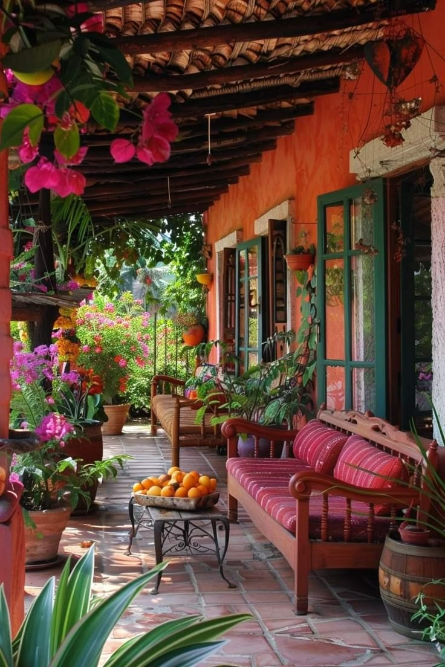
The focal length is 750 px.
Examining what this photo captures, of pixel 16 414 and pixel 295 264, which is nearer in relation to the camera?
pixel 16 414

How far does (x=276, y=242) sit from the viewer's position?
6852 mm

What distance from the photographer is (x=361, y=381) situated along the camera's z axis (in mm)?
5035

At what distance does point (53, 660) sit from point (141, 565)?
3063 millimetres

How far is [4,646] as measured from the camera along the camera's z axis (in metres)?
1.45

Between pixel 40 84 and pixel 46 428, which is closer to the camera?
pixel 40 84

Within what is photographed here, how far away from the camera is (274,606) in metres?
3.67

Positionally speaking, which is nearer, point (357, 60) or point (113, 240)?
point (357, 60)

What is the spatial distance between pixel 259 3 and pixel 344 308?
215 cm

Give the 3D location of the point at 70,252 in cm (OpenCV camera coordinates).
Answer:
(-158, -84, 779)

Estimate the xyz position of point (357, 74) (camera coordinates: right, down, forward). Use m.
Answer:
(0.82, -1.57, 4.54)

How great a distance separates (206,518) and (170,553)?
67 cm

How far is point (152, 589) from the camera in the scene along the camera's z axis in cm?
386

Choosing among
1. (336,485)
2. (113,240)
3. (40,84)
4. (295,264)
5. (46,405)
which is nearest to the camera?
(40,84)

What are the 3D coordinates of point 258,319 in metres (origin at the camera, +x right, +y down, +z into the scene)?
(0.37, -0.15, 7.77)

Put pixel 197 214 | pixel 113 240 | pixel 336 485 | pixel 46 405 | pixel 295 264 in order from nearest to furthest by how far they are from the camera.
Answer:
pixel 336 485
pixel 46 405
pixel 295 264
pixel 113 240
pixel 197 214

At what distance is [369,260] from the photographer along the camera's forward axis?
496 centimetres

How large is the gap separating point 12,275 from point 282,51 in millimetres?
2469

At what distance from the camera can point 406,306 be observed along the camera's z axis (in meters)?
4.79

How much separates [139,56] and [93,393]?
2605mm

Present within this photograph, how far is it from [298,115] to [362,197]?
5.21 feet

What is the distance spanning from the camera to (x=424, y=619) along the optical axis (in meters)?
3.21

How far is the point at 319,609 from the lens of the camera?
364 cm
